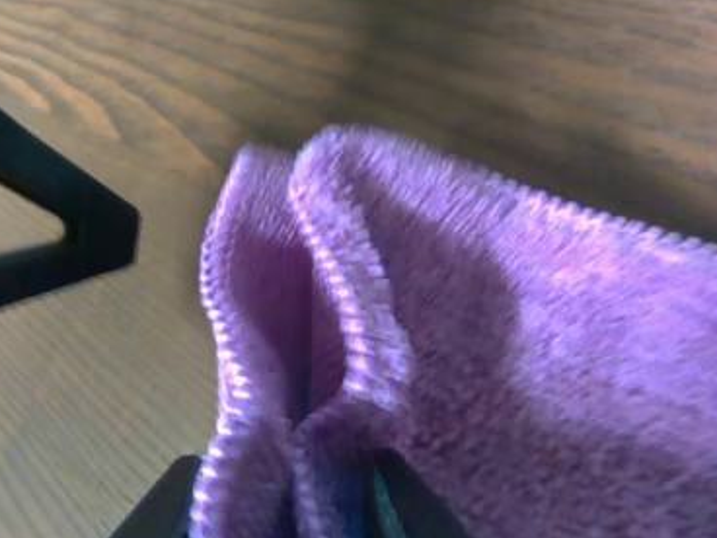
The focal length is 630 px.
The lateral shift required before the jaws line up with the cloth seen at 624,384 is 0.068 m to the right.
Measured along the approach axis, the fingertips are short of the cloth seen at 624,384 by 0.030 m.
